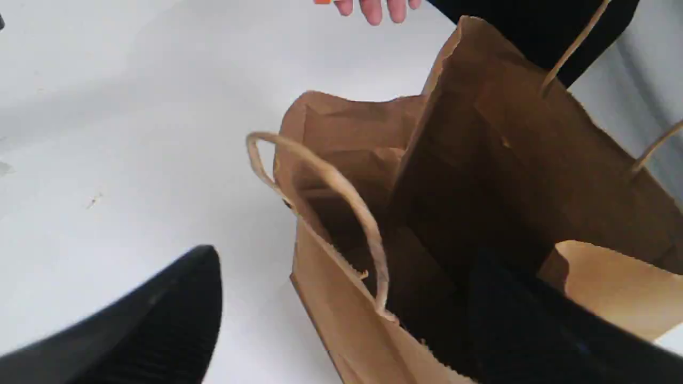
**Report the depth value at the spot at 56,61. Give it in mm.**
Estimated at 609 millimetres.

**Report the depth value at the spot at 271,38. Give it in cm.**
Roughly 67.3 centimetres.

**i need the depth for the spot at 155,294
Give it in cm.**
I'd say 8.9 centimetres.

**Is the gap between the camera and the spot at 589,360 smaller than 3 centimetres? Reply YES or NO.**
NO.

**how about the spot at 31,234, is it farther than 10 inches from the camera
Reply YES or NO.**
YES.

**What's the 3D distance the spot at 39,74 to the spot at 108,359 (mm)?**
Around 647 millimetres, point to point.

